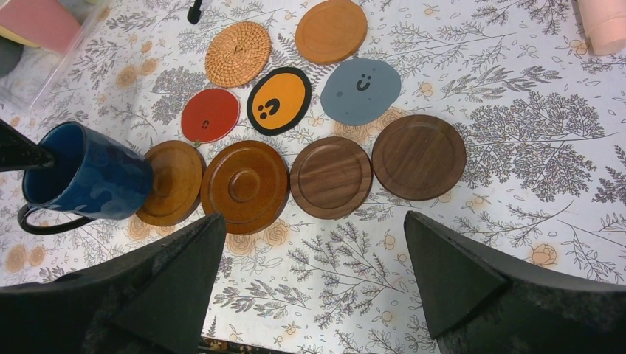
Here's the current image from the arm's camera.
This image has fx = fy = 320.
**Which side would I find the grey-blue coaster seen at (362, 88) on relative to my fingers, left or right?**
right

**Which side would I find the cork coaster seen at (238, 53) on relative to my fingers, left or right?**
left

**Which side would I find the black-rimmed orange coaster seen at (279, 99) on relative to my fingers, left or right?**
left

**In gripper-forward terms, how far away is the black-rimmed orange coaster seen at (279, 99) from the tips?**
roughly 9.5 inches

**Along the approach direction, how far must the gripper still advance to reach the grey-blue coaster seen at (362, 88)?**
roughly 9.0 inches

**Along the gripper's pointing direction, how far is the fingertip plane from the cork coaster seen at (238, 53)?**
roughly 12.6 inches

